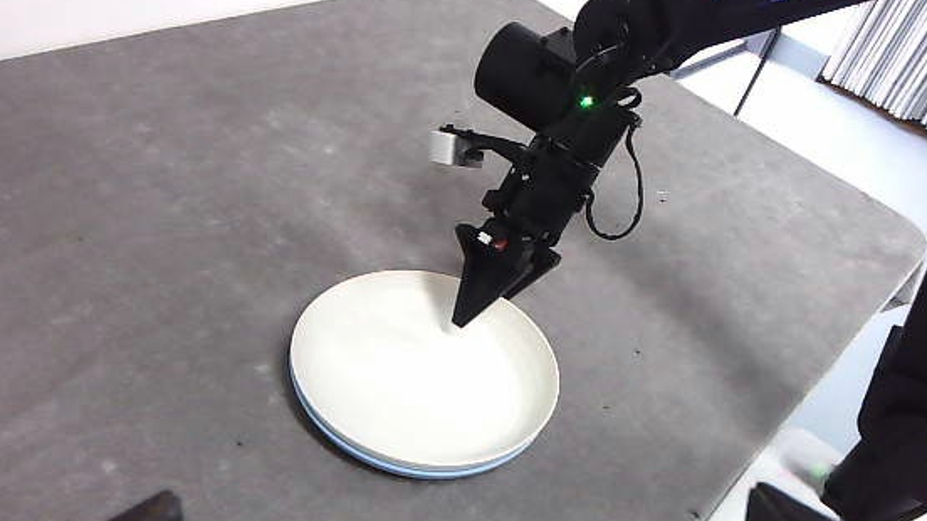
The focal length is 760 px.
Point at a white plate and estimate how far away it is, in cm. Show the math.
Position in the image: (407, 375)
Endpoints: (298, 321), (544, 429)
Size in pixels = sqrt((544 - 298)^2 + (429 - 321)^2) = 269 px
True size ≈ 20.1 cm
Depth = focal length * true size / size in pixels = 760 * 20.1 / 269 = 56.8 cm
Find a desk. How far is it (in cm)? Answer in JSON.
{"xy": [118, 224], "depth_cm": 64.3}
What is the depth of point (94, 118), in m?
0.74
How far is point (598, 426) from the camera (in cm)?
60.5
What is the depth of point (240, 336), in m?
0.58
